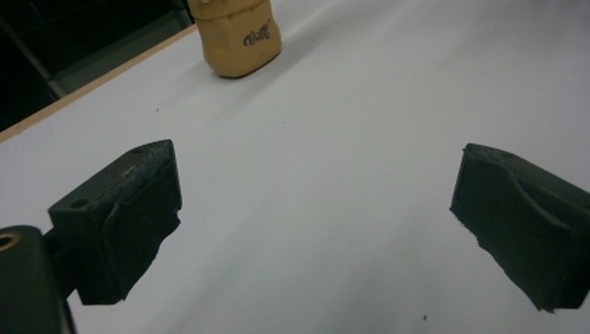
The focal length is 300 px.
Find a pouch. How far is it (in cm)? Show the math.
Pixel: (238, 38)
Endpoints: (203, 42), (273, 21)
Size in pixels = √((273 - 203)² + (42 - 21)²) = 73 px
Physical size ≈ 7.3 cm
Depth = focal length · physical size / size in pixels = 300 · 7.3 / 73 = 30.0 cm
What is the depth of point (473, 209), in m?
0.08
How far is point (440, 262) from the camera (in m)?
0.14
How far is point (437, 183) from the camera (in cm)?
16.9
